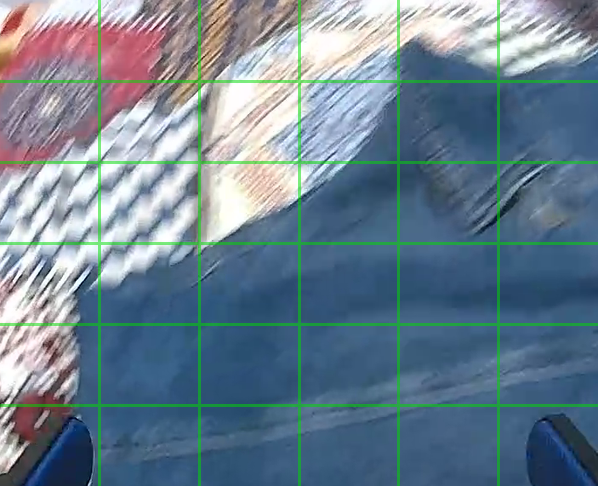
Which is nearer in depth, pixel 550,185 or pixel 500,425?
pixel 500,425
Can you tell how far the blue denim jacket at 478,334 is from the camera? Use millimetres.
232 mm
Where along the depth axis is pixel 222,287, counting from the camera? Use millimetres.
287 mm
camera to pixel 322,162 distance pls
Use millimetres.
321 mm
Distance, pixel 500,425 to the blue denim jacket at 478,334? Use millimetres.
46 mm
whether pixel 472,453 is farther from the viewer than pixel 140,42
no
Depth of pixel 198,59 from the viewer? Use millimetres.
449 mm
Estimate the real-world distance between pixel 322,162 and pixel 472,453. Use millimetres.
193 mm
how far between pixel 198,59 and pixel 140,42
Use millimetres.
70 mm
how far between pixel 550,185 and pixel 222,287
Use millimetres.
190 mm
